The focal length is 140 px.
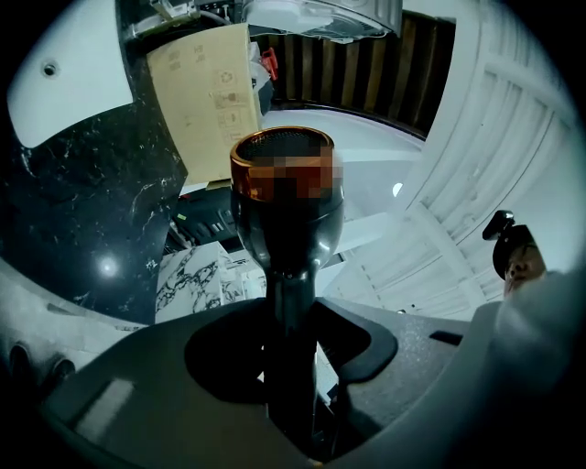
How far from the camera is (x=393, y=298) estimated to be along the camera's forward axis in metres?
2.064

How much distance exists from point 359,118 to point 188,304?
2766 mm

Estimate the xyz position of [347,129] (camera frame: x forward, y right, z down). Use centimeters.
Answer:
(113.1, 54.0, -101.7)

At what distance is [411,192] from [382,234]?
0.639 m

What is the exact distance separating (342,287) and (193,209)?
4.007m

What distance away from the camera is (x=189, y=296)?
560 mm

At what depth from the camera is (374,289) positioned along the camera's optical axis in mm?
2542

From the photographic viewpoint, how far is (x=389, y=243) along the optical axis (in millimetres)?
1992

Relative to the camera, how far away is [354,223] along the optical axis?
1.547m

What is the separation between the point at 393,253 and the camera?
1.961 meters

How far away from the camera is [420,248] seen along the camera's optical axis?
1484 mm

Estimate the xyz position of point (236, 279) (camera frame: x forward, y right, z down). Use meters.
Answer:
(1.039, -0.453, 0.384)

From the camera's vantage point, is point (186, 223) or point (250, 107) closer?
point (250, 107)

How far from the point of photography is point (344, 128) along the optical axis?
3.750 feet

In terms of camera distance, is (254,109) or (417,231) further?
(417,231)

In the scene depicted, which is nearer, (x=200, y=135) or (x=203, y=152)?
(x=200, y=135)

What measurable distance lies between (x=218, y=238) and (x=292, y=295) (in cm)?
128.6

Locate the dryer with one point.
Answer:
[286,197]
